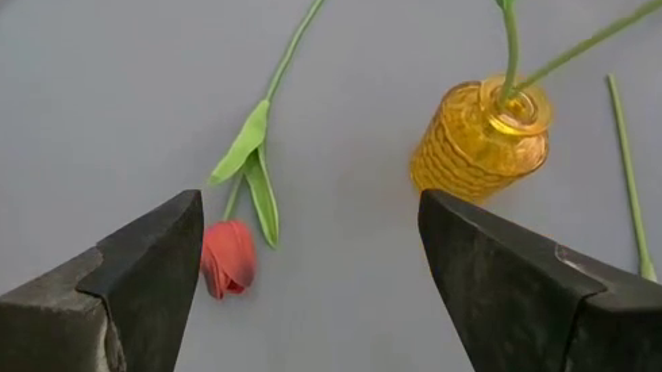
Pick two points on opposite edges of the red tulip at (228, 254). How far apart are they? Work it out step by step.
Physical span ≈ 4.5 cm
Edges: (228, 221), (228, 292)
Span in the image = 292 - 221 = 71 px
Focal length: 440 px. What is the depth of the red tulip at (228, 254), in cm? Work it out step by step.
Distance = focal length × physical span / span in the image = 440 × 4.5 / 71 = 27.9 cm
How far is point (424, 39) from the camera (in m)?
0.428
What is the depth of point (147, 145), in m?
0.335
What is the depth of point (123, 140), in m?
0.336
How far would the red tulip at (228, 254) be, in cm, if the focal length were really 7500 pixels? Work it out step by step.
Distance = focal length × physical span / span in the image = 7500 × 4.5 / 71 = 475.4 cm
